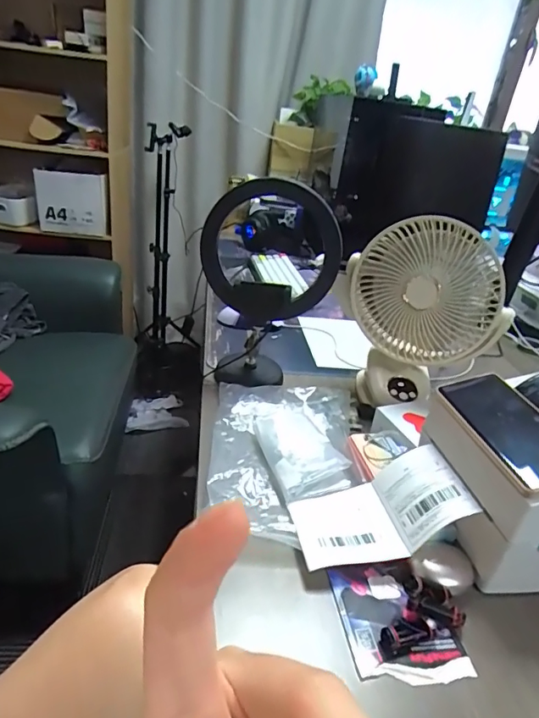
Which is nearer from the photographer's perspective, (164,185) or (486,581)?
(486,581)

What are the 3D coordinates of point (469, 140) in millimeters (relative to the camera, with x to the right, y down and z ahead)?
(558, -610, 1331)

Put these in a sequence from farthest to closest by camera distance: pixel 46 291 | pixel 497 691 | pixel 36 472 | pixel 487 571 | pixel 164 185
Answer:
pixel 164 185, pixel 46 291, pixel 36 472, pixel 487 571, pixel 497 691

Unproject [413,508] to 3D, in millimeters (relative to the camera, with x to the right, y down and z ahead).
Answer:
(146, 152, 484)

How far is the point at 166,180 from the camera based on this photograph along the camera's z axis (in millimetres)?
1757

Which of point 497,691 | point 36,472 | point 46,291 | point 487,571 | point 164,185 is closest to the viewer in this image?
point 497,691

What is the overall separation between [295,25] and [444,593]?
86.63 inches

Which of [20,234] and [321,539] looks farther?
[20,234]

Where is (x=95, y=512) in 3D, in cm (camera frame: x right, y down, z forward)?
(-38.5, 34.0, 105.6)

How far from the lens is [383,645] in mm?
403

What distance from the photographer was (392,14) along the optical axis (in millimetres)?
1888

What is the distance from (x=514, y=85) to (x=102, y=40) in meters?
1.67

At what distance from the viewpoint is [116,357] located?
147.8 centimetres

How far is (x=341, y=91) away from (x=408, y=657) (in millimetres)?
1733

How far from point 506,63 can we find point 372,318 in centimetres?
197.9

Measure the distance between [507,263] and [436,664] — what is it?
35.72 inches

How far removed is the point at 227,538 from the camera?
0.320 feet

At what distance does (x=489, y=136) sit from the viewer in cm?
132.3

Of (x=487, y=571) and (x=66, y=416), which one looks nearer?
(x=487, y=571)

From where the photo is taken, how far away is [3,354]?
53.15 inches

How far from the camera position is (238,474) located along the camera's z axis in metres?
0.56

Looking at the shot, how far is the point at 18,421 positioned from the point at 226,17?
2.11 meters

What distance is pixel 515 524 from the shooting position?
1.339 ft
